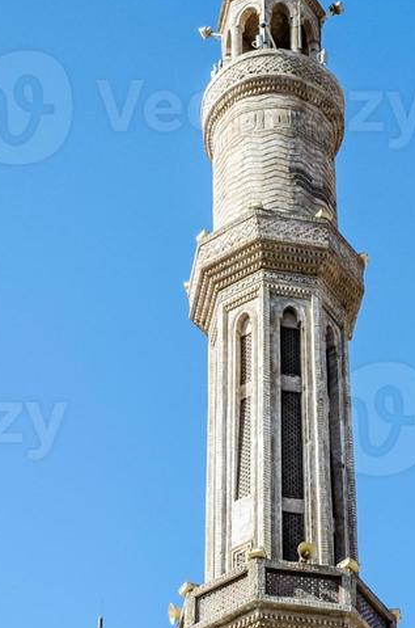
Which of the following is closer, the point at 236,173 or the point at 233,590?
the point at 233,590

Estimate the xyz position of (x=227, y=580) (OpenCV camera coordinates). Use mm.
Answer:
(283, 3862, 29856)

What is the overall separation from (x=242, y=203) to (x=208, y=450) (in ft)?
15.1

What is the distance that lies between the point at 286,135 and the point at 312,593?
893 centimetres

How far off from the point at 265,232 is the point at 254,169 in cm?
191

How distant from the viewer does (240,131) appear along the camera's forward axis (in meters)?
35.5

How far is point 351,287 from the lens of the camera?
34.4 m

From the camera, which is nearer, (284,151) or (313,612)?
(313,612)

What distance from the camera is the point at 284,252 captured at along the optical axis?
3341 cm

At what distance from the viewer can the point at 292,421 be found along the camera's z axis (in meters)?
32.1

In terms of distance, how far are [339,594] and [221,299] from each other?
6.16 metres

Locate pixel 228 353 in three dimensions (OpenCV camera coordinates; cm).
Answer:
(33, 63, 3305)

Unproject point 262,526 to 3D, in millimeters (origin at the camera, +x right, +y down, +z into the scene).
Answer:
(813, 3139, 30450)

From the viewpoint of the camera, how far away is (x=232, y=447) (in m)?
31.9

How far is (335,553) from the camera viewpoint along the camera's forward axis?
1219 inches

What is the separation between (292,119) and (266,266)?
330 cm

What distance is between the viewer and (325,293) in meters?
33.8

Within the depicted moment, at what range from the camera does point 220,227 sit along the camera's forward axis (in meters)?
34.3

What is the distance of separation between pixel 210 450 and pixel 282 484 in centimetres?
157

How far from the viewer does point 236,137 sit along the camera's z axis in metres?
35.5
